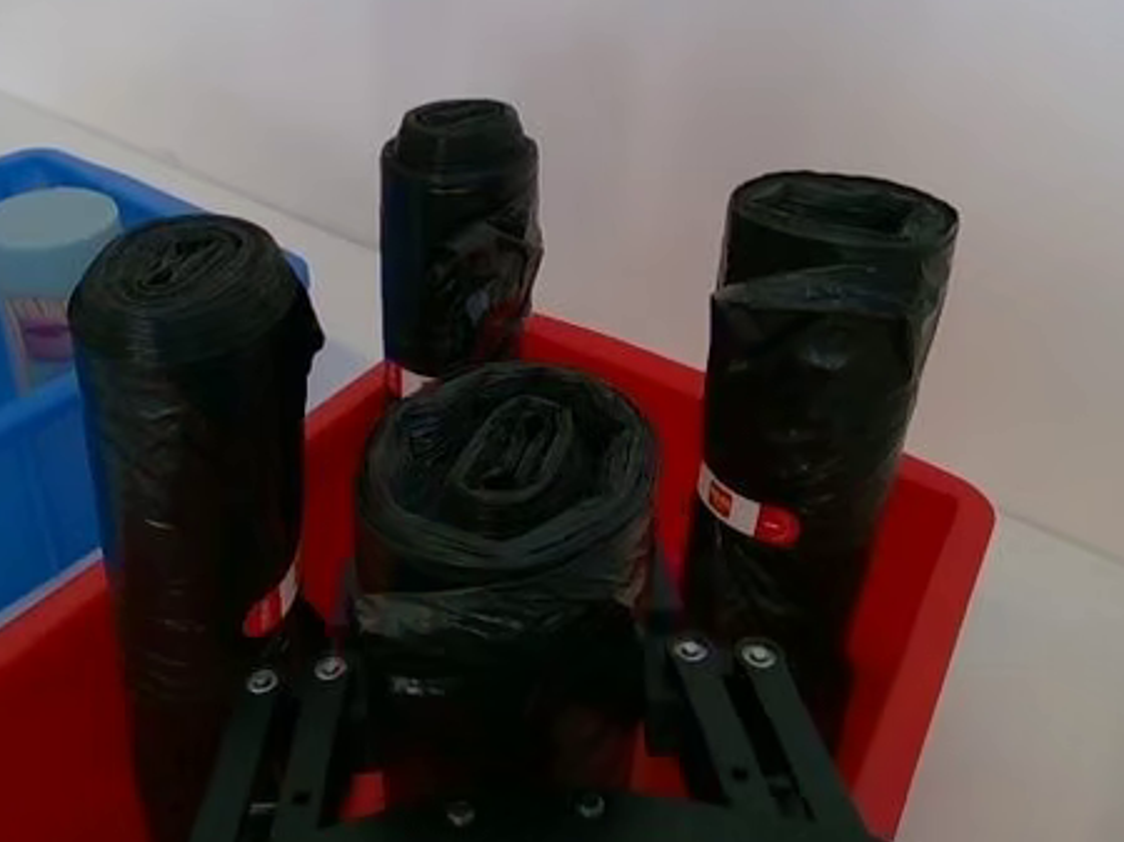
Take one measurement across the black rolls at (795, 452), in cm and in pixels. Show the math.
Actual size ≈ 4.2 cm
Endpoints: (703, 436), (894, 471)
Apparent size = √((894 − 703)² + (471 − 436)²) = 194 px
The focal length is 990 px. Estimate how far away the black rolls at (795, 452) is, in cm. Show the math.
Depth = focal length × actual size ÷ apparent size = 990 × 4.2 ÷ 194 = 21.4 cm
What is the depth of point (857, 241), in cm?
19.3
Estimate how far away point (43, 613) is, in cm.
22.1
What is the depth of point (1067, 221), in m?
0.317
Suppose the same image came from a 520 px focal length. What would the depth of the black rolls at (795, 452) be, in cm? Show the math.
Depth = focal length × actual size ÷ apparent size = 520 × 4.2 ÷ 194 = 11.3 cm
